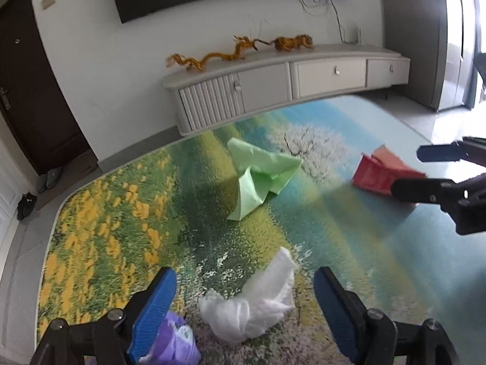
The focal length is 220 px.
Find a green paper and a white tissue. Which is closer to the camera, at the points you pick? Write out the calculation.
Green paper: pixel (263, 172), depth ≈ 19.3 cm
White tissue: pixel (241, 317), depth ≈ 12.0 cm
Depths: 12.0 < 19.3
Answer: white tissue
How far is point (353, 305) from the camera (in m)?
0.077
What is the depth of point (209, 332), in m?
0.141
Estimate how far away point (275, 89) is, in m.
1.049
